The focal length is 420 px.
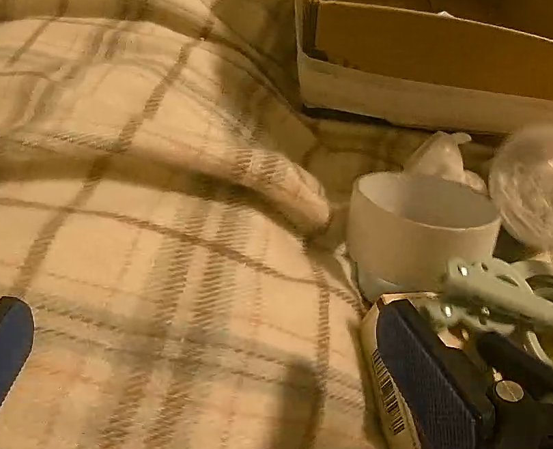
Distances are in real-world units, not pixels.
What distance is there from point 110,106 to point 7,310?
0.114 m

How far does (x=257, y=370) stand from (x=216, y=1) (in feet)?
0.880

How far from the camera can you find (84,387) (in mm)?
103

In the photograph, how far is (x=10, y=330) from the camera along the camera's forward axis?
85 mm

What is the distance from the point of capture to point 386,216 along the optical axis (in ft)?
0.585

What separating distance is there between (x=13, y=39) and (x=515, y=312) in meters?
0.312

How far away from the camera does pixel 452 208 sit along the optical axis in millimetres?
210

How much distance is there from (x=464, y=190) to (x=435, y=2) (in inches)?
9.46

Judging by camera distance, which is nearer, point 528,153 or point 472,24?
point 472,24

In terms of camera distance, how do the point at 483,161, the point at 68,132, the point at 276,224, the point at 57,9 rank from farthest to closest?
the point at 483,161 → the point at 57,9 → the point at 276,224 → the point at 68,132

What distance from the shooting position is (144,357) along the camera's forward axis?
11.4cm

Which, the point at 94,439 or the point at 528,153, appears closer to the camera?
the point at 94,439

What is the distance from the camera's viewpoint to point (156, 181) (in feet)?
0.538

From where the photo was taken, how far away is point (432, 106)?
0.244 m

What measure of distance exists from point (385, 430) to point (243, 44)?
0.806 ft

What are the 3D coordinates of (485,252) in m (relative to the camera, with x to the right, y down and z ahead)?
(0.094, 0.014, 0.171)

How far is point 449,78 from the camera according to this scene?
221mm

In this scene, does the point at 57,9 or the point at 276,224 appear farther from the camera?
the point at 57,9

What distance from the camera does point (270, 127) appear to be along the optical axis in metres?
0.248

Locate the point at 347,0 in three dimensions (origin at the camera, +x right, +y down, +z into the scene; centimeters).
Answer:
(7.2, -19.9, 34.0)

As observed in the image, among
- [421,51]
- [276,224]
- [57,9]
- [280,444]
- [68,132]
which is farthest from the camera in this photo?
[57,9]

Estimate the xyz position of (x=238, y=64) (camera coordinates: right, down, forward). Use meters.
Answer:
(-0.022, -0.099, 0.246)
